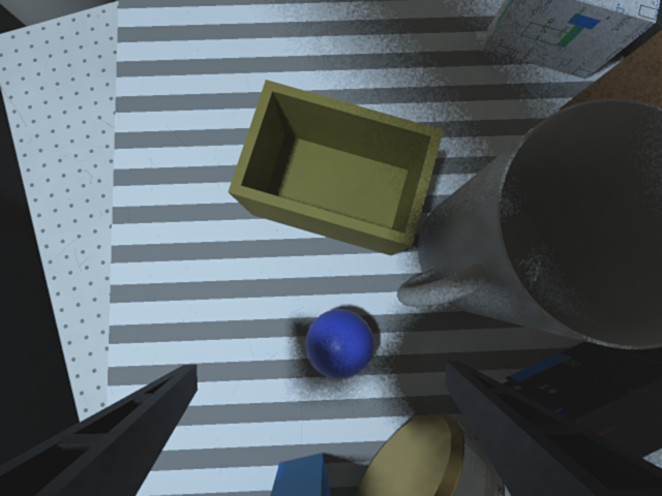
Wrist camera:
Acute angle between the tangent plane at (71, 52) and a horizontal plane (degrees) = 0°
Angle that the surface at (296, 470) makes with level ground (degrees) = 90°
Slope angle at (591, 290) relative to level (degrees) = 89°
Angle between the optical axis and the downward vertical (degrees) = 6°
